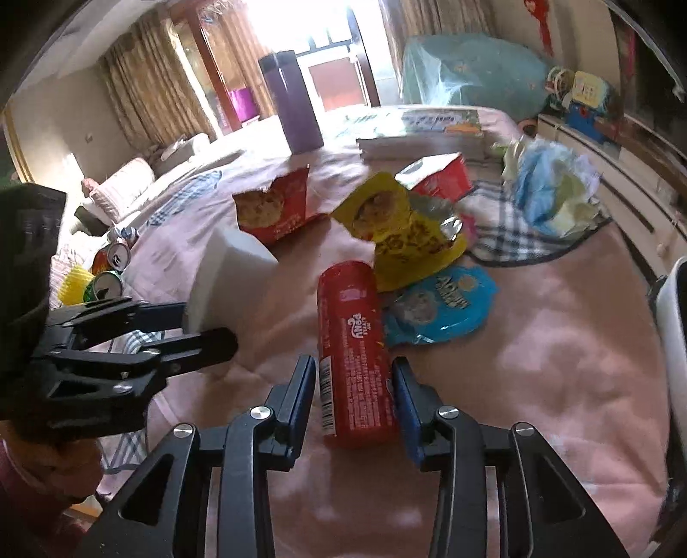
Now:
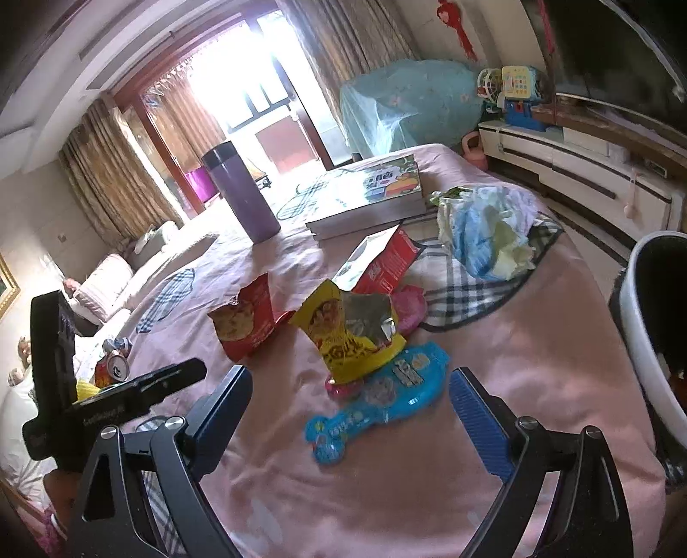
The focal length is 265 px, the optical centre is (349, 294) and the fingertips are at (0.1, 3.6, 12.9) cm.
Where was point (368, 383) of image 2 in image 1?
[403, 295]
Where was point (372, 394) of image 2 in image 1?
[407, 307]
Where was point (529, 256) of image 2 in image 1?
[592, 215]
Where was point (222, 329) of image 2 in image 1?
[244, 215]
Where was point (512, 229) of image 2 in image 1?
[582, 183]
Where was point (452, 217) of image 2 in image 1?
[522, 156]
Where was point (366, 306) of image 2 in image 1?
[426, 205]
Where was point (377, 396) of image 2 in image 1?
[413, 310]
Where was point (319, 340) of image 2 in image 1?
[368, 233]
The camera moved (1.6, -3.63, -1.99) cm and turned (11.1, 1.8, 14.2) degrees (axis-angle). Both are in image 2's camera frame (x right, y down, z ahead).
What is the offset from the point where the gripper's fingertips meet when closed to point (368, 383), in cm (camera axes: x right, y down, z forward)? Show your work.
In image 1: (403, 295)
Lens distortion: too large to triangulate
Depth by eye ≈ 16.3 cm
Right of the camera ≈ 1.2 cm
Down from the camera ≈ 5.7 cm
Offset = (right, down, depth) − fingertips = (1.2, 5.7, 16.3) − (0.1, 3.6, 12.9) = (1.1, 2.1, 3.4) cm
If I closed now, would that point be between the fingertips? no
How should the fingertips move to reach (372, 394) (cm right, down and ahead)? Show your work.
In image 1: (407, 307)
Lens distortion: too large to triangulate
Depth by eye ≈ 15.5 cm
Right of the camera ≈ 1.4 cm
Down from the camera ≈ 6.2 cm
Offset = (right, down, depth) − fingertips = (1.4, 6.2, 15.5) − (0.1, 3.6, 12.9) = (1.3, 2.6, 2.6) cm
If I closed now, would that point be between the fingertips? no
